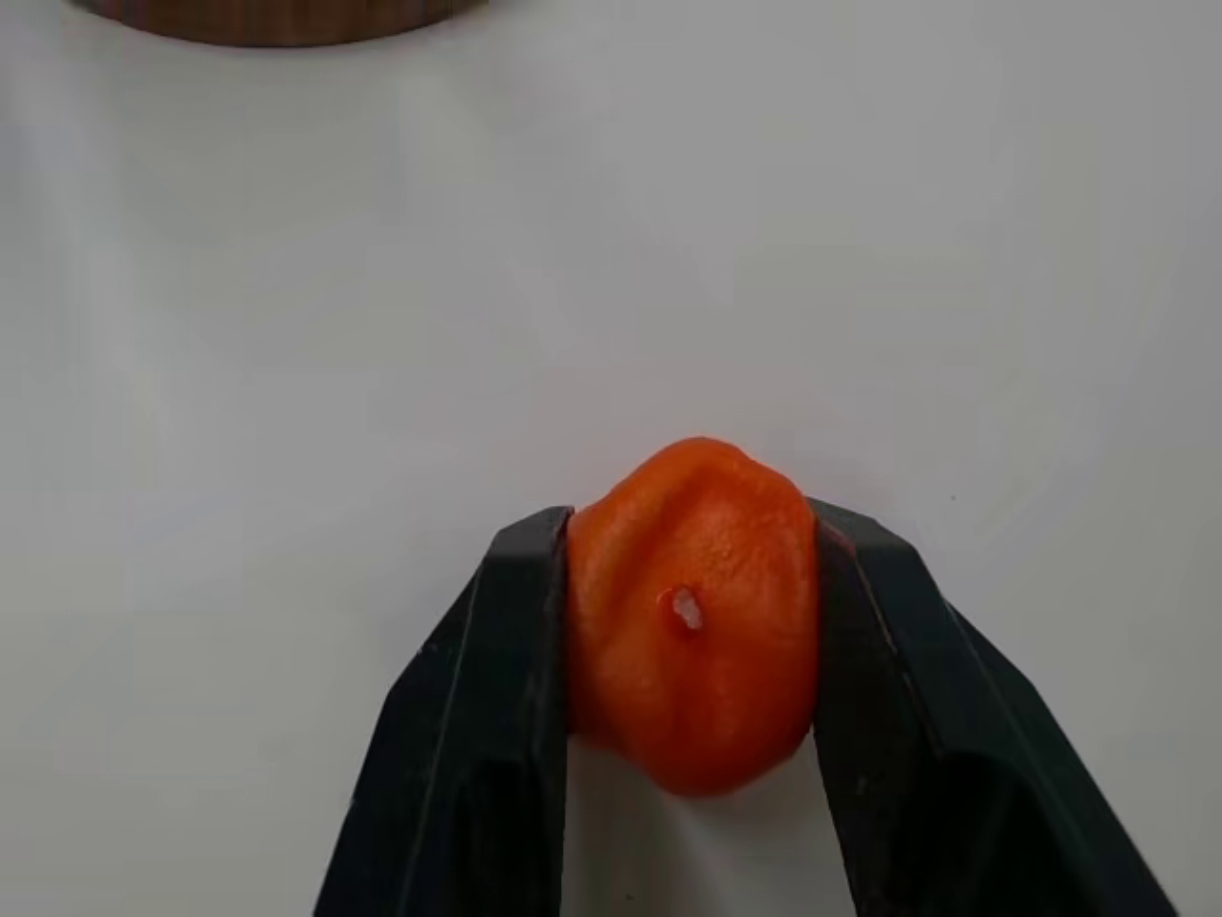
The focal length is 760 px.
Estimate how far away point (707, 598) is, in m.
0.080
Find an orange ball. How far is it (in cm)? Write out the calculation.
Position in the image: (694, 562)
Edges: (689, 793), (695, 440)
Span in the image = sqrt((695 - 689)**2 + (793 - 440)**2) = 353 px
True span ~ 3.9 cm
Depth = focal length * true span / span in the image = 760 * 3.9 / 353 = 8.4 cm
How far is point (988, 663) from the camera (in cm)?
6.4
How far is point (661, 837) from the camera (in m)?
0.098
